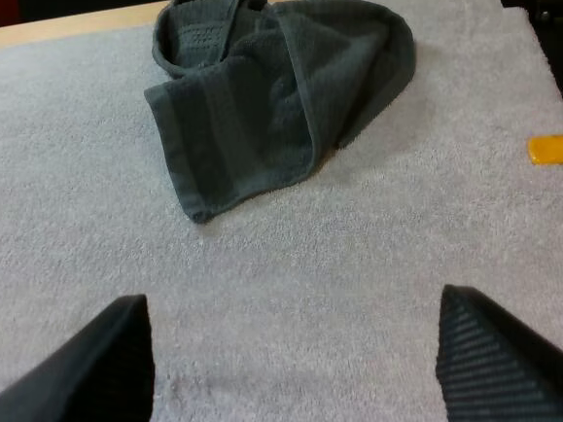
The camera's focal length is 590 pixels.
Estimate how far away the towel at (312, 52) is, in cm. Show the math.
Actual size ≈ 24.6 cm
Edge pixels: (155, 120), (399, 16)
Apparent size = √((399 − 155)² + (120 − 16)²) = 265 px
Distance = focal length × actual size ÷ apparent size = 590 × 24.6 ÷ 265 = 54.8 cm
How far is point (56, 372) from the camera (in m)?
0.084
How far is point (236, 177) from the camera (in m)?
0.491
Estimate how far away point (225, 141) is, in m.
0.506
